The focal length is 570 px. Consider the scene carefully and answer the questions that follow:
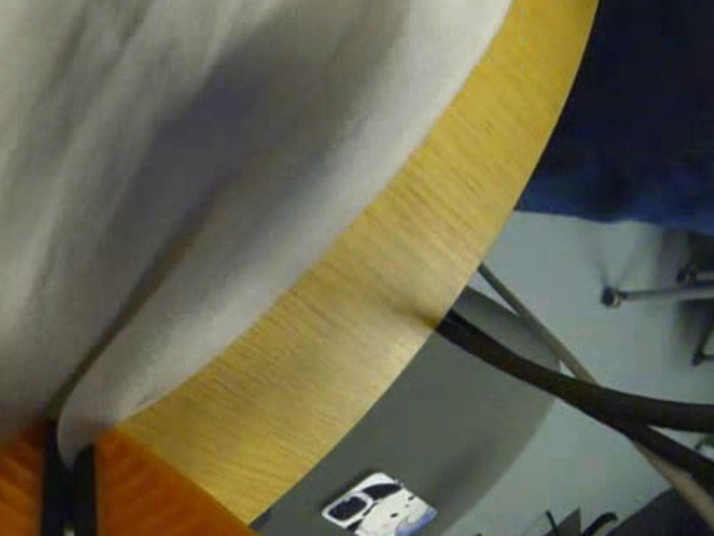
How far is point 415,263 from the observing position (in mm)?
157

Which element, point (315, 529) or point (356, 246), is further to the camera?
point (315, 529)

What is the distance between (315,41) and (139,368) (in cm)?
9.8

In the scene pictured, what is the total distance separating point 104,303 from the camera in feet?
0.39

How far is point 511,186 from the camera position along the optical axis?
0.17 metres

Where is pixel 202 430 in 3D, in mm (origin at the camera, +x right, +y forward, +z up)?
(-37, 141, -49)

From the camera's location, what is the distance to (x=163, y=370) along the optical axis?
128 mm

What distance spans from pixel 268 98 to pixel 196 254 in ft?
0.14

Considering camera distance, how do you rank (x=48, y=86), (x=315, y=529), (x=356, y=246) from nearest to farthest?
(x=48, y=86), (x=356, y=246), (x=315, y=529)

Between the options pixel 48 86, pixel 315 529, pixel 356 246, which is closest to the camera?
pixel 48 86

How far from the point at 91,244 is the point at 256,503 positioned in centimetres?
10.4

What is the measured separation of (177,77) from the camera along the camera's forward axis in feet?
0.37

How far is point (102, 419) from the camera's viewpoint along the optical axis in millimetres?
124

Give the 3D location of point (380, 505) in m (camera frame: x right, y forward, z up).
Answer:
(0.052, 0.543, -0.270)

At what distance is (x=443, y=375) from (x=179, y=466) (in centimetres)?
43.1

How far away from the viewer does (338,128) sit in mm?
130

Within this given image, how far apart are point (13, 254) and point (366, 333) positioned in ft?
0.31

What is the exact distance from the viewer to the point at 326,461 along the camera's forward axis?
0.49 meters

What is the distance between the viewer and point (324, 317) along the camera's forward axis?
147mm

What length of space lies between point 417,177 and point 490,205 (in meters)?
0.03

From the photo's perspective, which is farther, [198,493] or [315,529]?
[315,529]

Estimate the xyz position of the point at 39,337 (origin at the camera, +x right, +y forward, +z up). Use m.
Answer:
(-0.071, 0.112, -0.020)

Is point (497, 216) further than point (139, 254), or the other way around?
point (497, 216)
